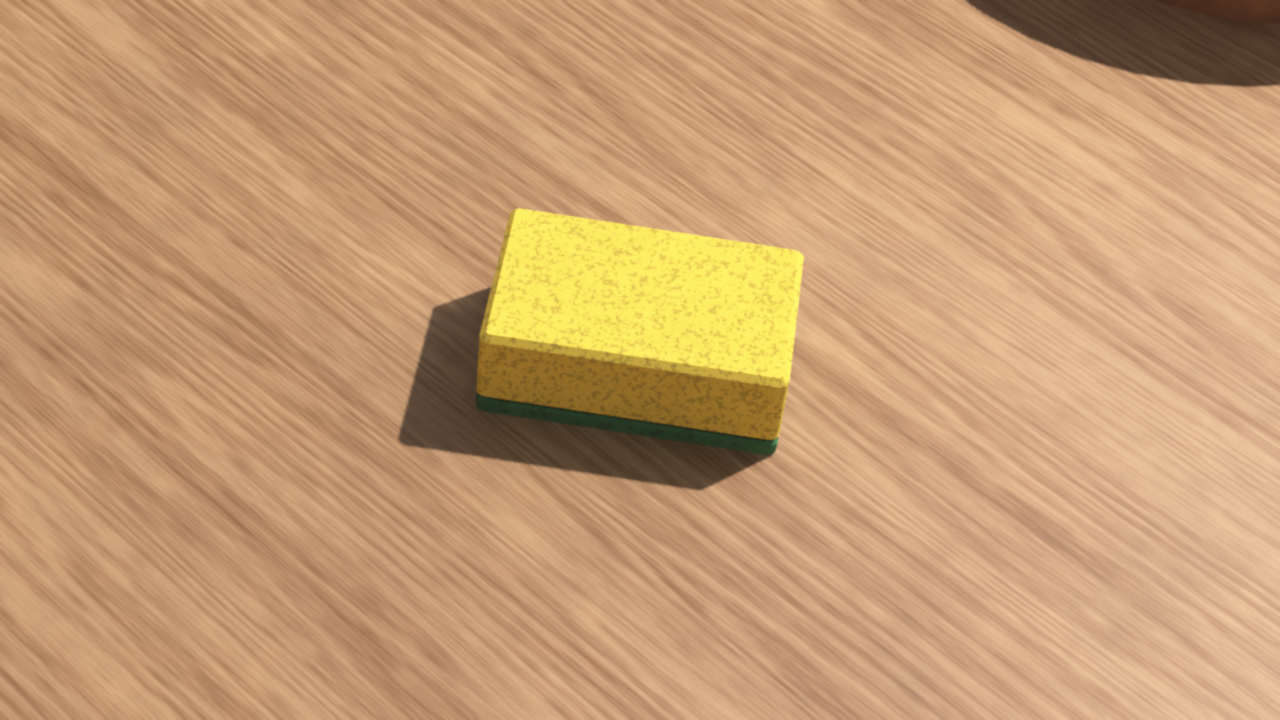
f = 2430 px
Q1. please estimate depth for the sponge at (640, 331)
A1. 74.6 cm

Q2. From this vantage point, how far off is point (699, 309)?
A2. 75.6 cm

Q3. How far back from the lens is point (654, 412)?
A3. 75.2 cm

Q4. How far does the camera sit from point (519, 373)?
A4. 74.8 cm

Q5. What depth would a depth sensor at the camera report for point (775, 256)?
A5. 77.6 cm

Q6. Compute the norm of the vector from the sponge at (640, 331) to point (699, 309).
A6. 2.2 cm

